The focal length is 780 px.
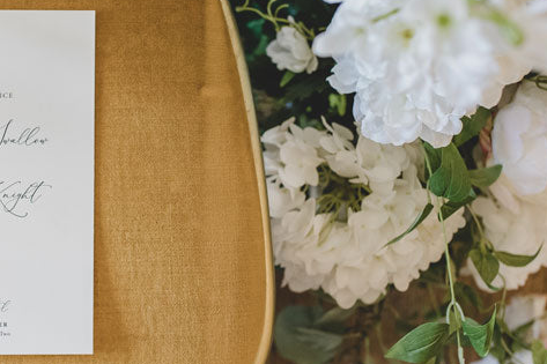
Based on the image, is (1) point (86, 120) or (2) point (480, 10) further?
(1) point (86, 120)

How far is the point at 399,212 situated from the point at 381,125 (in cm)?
18

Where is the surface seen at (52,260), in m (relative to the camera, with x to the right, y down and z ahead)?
(-0.17, 0.06, 0.59)

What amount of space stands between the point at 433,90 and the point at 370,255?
298mm

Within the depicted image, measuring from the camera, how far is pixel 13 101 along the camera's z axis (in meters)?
0.59

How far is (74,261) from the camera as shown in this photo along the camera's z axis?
59 cm

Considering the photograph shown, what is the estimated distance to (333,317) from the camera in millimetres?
990

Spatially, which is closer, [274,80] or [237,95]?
[237,95]

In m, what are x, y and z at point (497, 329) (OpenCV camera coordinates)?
(0.24, 0.16, 0.90)

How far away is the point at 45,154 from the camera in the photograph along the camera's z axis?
1.94ft

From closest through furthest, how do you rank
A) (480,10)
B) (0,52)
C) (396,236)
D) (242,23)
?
(480,10), (0,52), (396,236), (242,23)

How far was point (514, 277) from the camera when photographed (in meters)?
0.89

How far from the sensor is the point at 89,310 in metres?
0.59

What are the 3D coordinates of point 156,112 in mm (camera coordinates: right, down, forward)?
(-92, -55, 609)

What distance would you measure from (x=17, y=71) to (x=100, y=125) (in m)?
0.08

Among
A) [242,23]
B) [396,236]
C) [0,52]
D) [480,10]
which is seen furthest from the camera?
[242,23]

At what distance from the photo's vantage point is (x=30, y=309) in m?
0.59

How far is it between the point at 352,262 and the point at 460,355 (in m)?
0.13

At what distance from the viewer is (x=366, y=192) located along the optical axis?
0.72 meters

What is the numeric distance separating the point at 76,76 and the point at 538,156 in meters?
0.36

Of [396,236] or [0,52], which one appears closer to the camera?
[0,52]

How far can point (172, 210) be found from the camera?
609 millimetres

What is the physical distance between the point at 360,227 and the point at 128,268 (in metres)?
0.21
